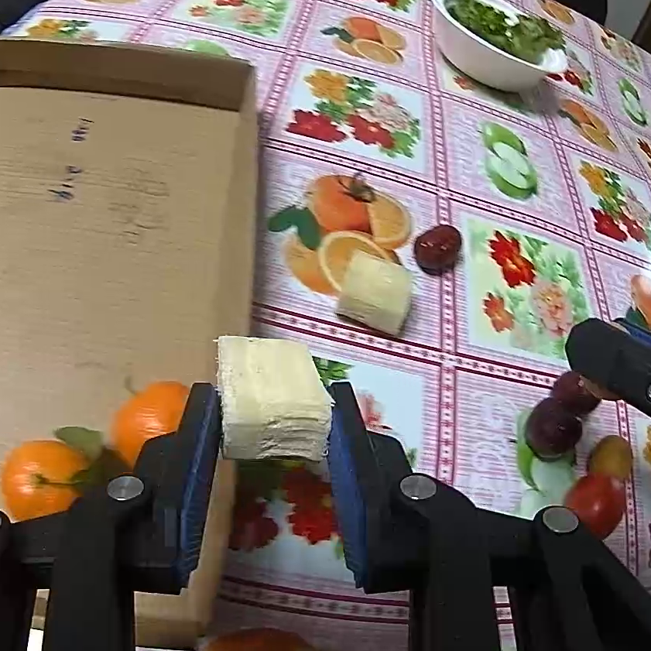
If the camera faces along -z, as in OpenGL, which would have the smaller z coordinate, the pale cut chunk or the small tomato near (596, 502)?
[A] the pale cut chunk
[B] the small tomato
[B]

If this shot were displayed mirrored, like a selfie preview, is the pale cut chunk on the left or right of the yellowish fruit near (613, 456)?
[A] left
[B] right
[B]

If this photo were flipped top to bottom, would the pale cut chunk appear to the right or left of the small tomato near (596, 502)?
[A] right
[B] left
[B]

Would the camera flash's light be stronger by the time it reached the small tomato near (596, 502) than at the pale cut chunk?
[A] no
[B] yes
[A]

